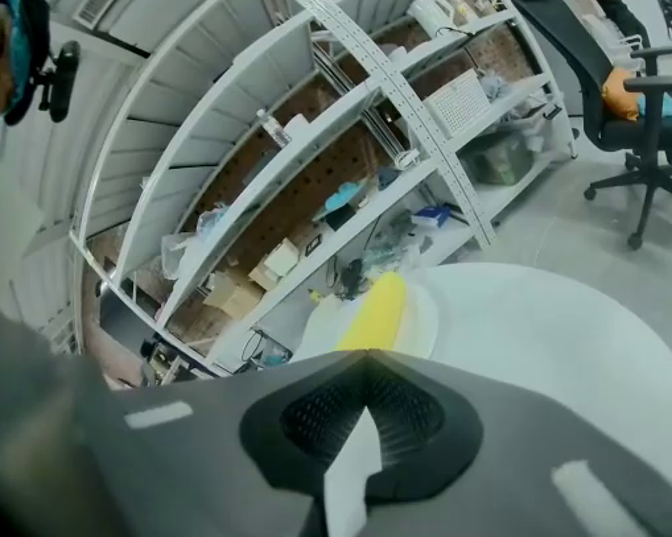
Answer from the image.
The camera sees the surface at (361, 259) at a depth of 1438mm.
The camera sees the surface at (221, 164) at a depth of 1220mm.
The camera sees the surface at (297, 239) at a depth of 1568mm.
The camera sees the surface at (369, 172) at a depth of 1317mm.
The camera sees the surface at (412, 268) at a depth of 982mm.
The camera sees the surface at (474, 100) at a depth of 587mm.
